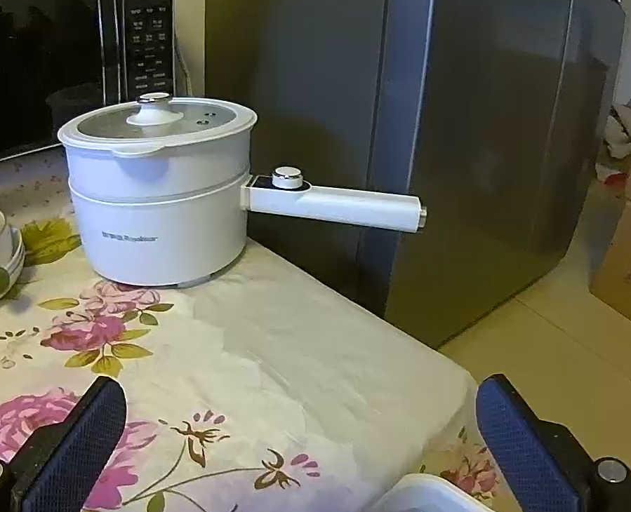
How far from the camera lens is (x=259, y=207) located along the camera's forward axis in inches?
19.58

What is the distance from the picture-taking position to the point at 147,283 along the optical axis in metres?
0.464

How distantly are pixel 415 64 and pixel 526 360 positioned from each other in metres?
0.686

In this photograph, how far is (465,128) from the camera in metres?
0.542

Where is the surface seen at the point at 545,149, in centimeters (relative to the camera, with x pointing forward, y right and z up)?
(74.3, 44.9, 20.8)

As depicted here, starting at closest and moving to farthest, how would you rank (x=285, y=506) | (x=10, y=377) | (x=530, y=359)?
(x=285, y=506) < (x=10, y=377) < (x=530, y=359)

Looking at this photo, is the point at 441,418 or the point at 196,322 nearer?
the point at 441,418

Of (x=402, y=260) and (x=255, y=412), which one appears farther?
(x=402, y=260)

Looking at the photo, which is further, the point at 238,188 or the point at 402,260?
the point at 402,260

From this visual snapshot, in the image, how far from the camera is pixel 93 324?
0.417 metres

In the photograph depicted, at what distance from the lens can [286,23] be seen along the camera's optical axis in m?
0.616

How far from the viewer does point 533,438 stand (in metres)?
0.078

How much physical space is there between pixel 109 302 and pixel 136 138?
0.626ft

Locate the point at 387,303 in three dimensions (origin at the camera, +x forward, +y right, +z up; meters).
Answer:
(0.616, 0.104, -0.068)

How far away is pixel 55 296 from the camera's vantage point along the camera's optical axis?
44.7cm

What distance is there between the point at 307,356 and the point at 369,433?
0.104 meters

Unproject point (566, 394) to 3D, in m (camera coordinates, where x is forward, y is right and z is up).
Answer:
(0.763, 0.527, -0.287)

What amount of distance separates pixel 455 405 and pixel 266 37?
634 millimetres

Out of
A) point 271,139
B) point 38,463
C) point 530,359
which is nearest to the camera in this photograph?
point 38,463

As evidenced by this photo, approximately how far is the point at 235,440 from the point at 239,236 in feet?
0.879

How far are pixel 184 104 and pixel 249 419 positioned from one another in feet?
1.325

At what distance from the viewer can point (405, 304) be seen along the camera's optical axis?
25.57 inches

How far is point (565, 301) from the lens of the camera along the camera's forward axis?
3.399 feet
